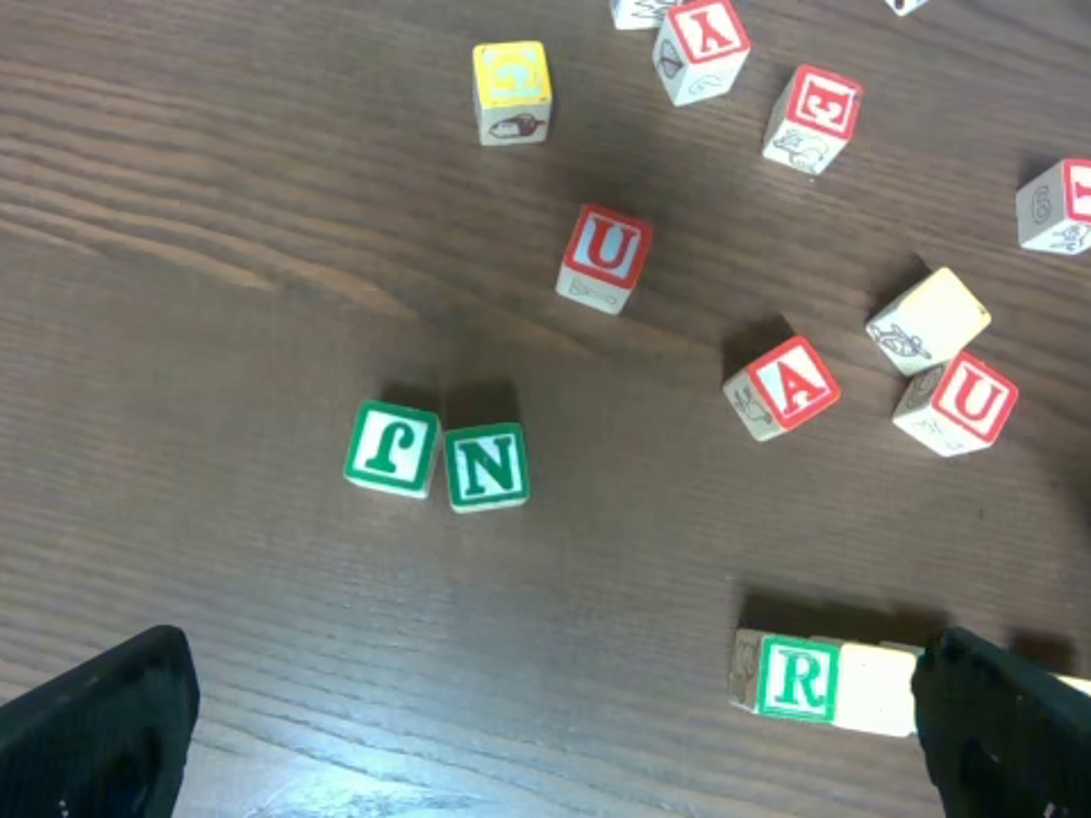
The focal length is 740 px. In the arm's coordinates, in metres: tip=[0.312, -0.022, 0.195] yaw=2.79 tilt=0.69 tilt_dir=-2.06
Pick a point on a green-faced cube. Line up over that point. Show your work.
Green-faced cube: at (394, 435)
Going straight down, the gripper lands at: (486, 612)
Gap right in the picture ≈ -0.036 m
Gap up in the picture ≈ 0.064 m
Picture right, in the arm's axes = (cos(yaw), sin(yaw)) = (cos(2.79), sin(2.79)) = (-0.939, 0.344)
Picture up, in the arm's axes = (-sin(yaw), cos(yaw)) = (-0.344, -0.939)
Move = gap right · picture right + gap up · picture up = -0.036 · (-0.939, 0.344) + 0.064 · (-0.344, -0.939) = (0.012, -0.072) m
Goal = tip + move = (0.312, -0.022) + (0.012, -0.072) = (0.324, -0.094) m
Length of the move = √(0.012² + (-0.072)²) = 0.073 m
Lined up before the move (within 0.02 m)? 0.073 ≥ 0.02, so no
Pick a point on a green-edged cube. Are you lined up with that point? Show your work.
Green-edged cube: at (783, 666)
Going straight down, the gripper lands at: (486, 612)
Gap right in the picture ≈ 0.108 m
Gap up in the picture ≈ -0.018 m
Picture right, in the arm's axes = (cos(yaw), sin(yaw)) = (cos(2.79), sin(2.79)) = (-0.939, 0.344)
Picture up, in the arm's axes = (-sin(yaw), cos(yaw)) = (-0.344, -0.939)
Move = gap right · picture right + gap up · picture up = 0.108 · (-0.939, 0.344) + (-0.018) · (-0.344, -0.939) = (-0.095, 0.054) m
Goal = tip + move = (0.312, -0.022) + (-0.095, 0.054) = (0.217, 0.032) m
Length of the move = √((-0.095)² + 0.054²) = 0.109 m
Lined up (within 0.02 m)? 0.109 ≥ 0.02, so no
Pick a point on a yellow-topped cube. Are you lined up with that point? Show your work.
Yellow-topped cube: at (510, 80)
Going straight down, the gripper lands at: (486, 612)
Gap right in the picture ≈ 0.003 m
Gap up in the picture ≈ 0.214 m
Picture right, in the arm's axes = (cos(yaw), sin(yaw)) = (cos(2.79), sin(2.79)) = (-0.939, 0.344)
Picture up, in the arm's axes = (-sin(yaw), cos(yaw)) = (-0.344, -0.939)
Move = gap right · picture right + gap up · picture up = 0.003 · (-0.939, 0.344) + 0.214 · (-0.344, -0.939) = (-0.076, -0.200) m
Goal = tip + move = (0.312, -0.022) + (-0.076, -0.200) = (0.236, -0.222) m
Length of the move = √((-0.076)² + (-0.200)²) = 0.214 m
Lined up (within 0.02 m)? 0.214 ≥ 0.02, so no
